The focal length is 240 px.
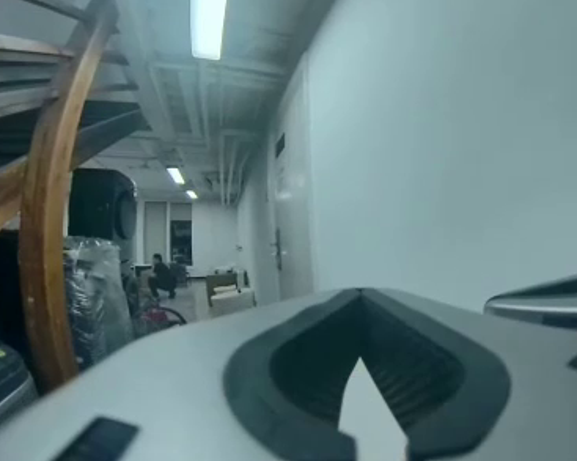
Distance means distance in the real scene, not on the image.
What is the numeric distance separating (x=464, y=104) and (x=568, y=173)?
224 mm

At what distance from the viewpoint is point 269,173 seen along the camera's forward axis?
1997 mm

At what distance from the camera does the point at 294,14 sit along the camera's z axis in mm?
1122

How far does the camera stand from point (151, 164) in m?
3.19

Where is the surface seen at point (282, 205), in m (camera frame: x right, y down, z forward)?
(-0.045, -0.168, 1.637)

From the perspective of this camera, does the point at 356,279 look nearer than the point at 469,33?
No

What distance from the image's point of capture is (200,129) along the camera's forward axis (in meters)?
2.37

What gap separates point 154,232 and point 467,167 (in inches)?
175.98

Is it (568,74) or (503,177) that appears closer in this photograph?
(568,74)

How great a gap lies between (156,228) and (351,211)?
13.275ft

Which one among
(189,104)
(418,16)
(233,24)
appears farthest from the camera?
(189,104)

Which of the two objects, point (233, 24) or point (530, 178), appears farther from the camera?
point (233, 24)

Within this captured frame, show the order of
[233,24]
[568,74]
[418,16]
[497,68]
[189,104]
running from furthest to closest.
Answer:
[189,104], [233,24], [418,16], [497,68], [568,74]

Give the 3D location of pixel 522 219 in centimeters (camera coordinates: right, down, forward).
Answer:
(34.3, 0.3, 24.9)

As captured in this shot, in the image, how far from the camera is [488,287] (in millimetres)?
322

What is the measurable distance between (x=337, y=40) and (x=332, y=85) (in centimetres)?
20.2

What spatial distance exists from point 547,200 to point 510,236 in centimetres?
8.5

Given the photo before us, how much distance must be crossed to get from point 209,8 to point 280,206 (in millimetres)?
1255

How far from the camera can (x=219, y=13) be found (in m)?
0.89

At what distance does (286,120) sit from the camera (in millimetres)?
1454

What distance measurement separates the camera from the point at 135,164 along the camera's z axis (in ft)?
10.39

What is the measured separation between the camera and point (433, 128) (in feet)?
1.29

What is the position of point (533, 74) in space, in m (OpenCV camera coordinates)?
(0.348, -0.215, 0.175)
